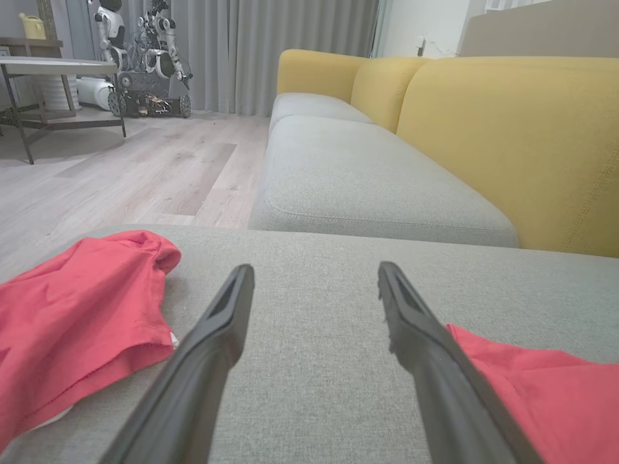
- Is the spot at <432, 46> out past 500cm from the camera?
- no
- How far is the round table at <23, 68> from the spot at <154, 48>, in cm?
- Approximately 171.1cm.
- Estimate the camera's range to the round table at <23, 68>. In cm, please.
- I'd estimate 143.6cm.
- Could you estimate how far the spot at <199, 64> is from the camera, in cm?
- It's roughly 331.5cm from the lens.
